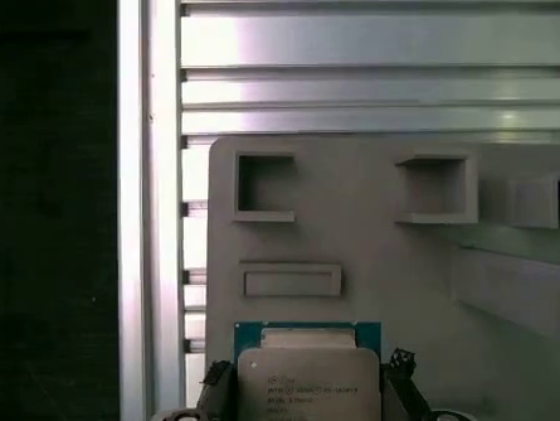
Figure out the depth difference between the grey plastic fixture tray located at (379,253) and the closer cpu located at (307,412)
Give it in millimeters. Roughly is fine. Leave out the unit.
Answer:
142
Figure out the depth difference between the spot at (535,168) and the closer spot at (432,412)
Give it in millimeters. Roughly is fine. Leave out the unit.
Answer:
175
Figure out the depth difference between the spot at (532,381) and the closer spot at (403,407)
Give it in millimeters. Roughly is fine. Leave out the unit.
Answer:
169
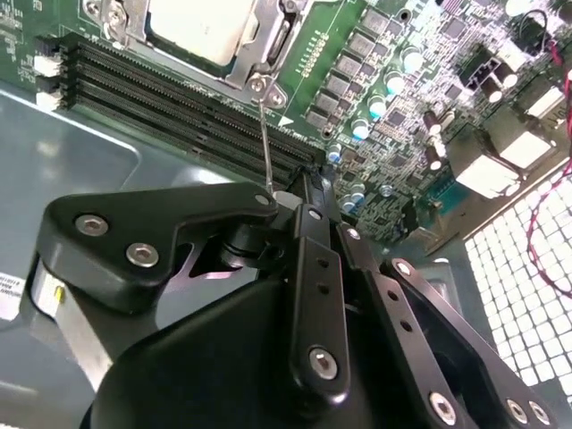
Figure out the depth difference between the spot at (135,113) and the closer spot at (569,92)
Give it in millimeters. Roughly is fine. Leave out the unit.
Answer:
56
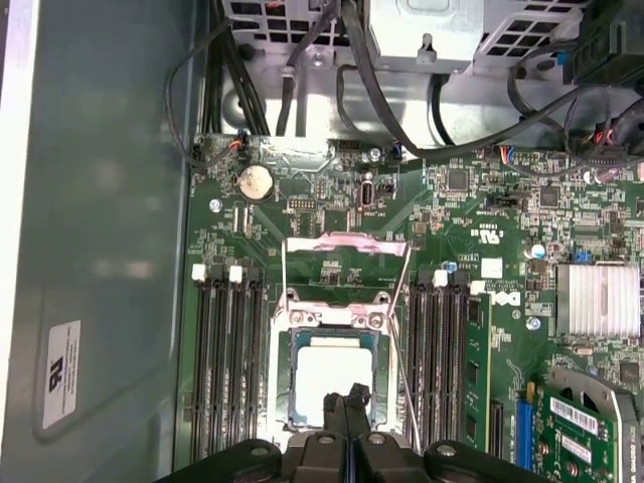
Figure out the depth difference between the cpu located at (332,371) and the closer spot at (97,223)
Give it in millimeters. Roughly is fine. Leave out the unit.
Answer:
87
